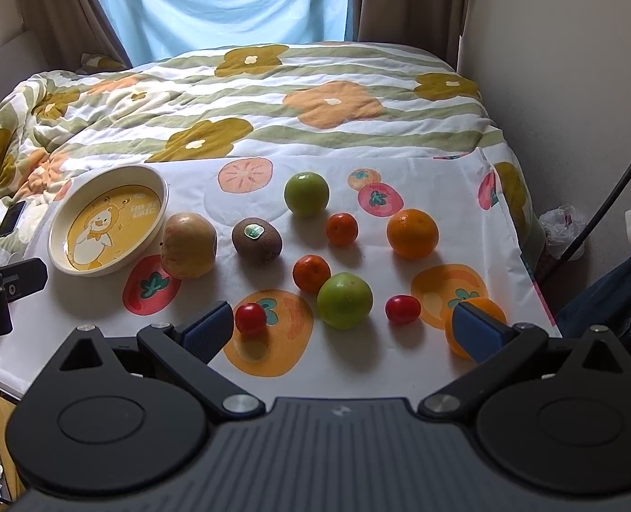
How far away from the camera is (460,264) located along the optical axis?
369 millimetres

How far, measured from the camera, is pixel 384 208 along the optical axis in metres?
0.427

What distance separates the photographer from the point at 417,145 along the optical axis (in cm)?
78.6

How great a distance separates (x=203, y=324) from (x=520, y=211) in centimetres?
73.7

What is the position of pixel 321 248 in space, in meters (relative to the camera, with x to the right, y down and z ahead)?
(0.007, -0.009, 0.392)

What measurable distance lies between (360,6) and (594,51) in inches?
41.94

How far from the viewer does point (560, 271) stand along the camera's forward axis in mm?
811

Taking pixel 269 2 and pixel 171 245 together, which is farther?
pixel 269 2

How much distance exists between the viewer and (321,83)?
99.1cm

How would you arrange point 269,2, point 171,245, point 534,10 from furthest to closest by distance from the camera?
point 269,2 > point 534,10 > point 171,245

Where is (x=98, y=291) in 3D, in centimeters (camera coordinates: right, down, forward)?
(-26.9, 4.9, 36.1)

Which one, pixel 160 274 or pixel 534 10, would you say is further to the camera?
pixel 534 10

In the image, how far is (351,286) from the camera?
0.313m

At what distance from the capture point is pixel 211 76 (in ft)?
3.579

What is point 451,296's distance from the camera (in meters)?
0.345

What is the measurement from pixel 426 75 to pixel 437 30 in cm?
45.4

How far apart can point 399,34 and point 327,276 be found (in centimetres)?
141.7

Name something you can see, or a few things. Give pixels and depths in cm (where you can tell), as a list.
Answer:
- quilt (253, 93): 97.0 cm
- orange (492, 308)
- white fruit-print cloth (243, 197): 44.6 cm
